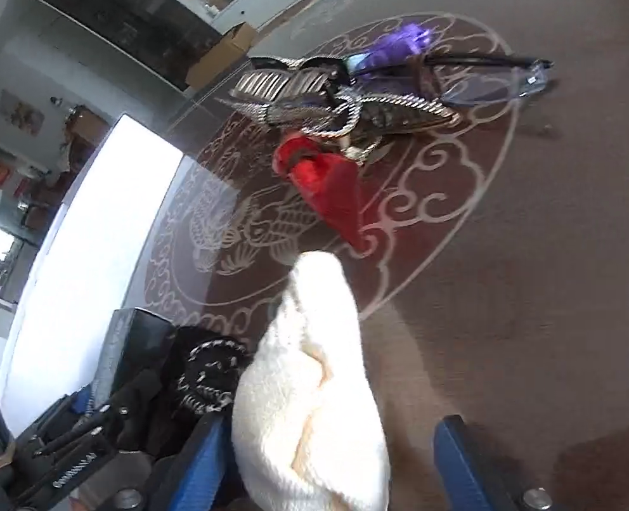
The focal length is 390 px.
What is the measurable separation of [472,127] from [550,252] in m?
0.068

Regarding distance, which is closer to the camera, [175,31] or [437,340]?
[437,340]

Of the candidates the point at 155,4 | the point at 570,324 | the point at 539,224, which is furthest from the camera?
the point at 155,4

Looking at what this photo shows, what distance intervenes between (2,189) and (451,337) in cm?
623.8

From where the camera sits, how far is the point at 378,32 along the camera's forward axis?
0.824 ft

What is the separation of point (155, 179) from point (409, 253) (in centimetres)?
38.5

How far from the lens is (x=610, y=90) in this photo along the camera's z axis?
4.21 inches

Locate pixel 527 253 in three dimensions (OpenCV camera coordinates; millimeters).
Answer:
(63, -3, 105)

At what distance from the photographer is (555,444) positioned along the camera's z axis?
73 millimetres

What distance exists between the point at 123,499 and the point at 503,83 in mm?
195

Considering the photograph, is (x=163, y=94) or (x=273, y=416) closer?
(x=273, y=416)

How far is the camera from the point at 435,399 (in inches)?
4.02

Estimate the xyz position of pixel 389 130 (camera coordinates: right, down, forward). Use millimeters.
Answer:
(34, -58, 172)

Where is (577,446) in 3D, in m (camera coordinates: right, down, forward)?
(0.063, 0.043, 0.069)

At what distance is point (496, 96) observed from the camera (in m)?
0.144

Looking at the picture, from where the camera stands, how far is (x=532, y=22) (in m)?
0.153

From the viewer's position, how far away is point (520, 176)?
11.9 centimetres

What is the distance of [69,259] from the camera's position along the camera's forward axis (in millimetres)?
349

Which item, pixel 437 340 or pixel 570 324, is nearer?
pixel 570 324

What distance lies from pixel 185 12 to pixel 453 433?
357.4 cm

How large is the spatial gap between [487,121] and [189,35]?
358.1 centimetres

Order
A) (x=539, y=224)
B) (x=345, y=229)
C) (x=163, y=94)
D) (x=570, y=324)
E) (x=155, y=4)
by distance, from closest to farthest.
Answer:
(x=570, y=324)
(x=539, y=224)
(x=345, y=229)
(x=155, y=4)
(x=163, y=94)

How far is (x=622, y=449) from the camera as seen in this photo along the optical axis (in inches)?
2.40
